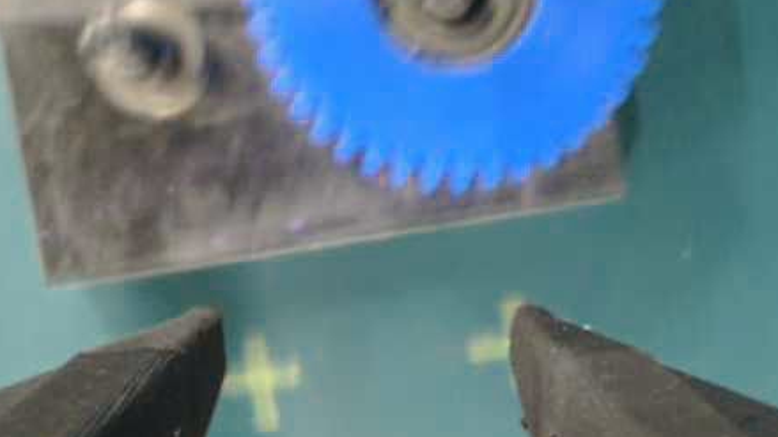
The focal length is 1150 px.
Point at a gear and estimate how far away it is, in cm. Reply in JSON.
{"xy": [452, 16], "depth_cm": 23.0}
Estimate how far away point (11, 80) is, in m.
0.287
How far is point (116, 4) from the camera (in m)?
0.284
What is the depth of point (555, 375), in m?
0.128
